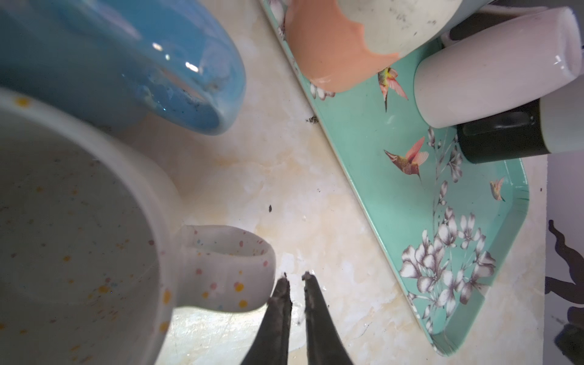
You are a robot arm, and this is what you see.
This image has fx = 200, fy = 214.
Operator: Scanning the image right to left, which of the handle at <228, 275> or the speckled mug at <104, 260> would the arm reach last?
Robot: the speckled mug
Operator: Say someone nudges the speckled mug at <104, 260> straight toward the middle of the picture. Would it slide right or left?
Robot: right
